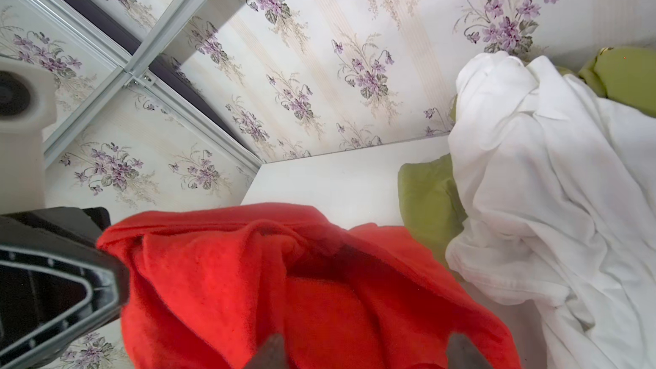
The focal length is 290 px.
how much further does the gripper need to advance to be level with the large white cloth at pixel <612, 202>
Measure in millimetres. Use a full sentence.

In the gripper's forward direction, the gap from the tips to the large white cloth at pixel <612, 202> measures 136mm.

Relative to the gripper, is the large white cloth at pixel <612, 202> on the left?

No

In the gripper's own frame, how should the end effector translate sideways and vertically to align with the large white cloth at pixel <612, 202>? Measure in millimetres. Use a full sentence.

The sideways and vertical offset from the gripper's axis to the large white cloth at pixel <612, 202> is 205mm to the right and 28mm down.

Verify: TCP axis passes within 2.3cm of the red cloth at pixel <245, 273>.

No

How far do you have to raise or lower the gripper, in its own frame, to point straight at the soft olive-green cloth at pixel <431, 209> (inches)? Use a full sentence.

For the arm to point straight at the soft olive-green cloth at pixel <431, 209>, its up/down shift in the gripper's frame is 5in down.

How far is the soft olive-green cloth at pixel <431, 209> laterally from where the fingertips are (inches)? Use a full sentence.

The side offset from the fingertips to the soft olive-green cloth at pixel <431, 209> works out to 4in to the right.

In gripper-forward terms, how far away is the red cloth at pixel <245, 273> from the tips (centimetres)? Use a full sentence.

In the gripper's forward direction, the gap from the tips to the red cloth at pixel <245, 273> measures 3cm.

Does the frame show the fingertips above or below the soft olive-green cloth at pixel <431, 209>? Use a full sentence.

The fingertips appear below the soft olive-green cloth at pixel <431, 209> in the frame.

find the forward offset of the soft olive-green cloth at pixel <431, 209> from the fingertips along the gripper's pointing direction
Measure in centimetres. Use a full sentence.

In the pointing direction, the distance still to close between the jaws and the soft olive-green cloth at pixel <431, 209> is 27cm.

